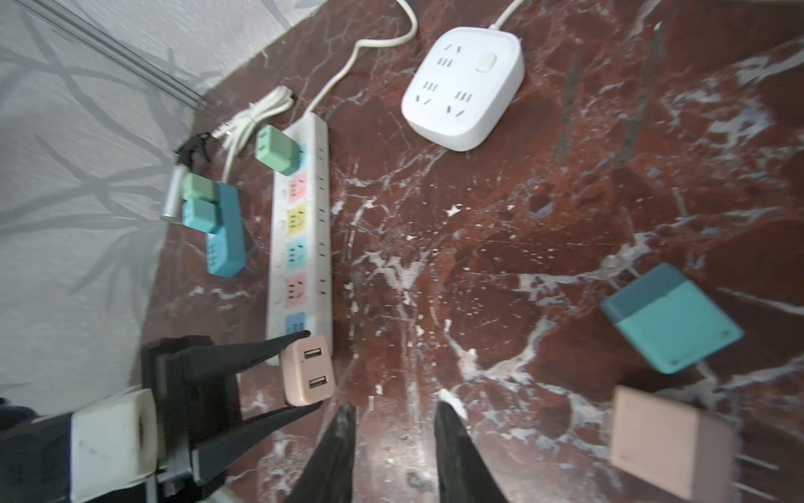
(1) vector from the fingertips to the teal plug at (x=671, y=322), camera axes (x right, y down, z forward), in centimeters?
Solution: (15.6, -1.5, 6.2)
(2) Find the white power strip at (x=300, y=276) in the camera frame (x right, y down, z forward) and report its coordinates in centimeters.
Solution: (-10.5, 2.6, 32.7)
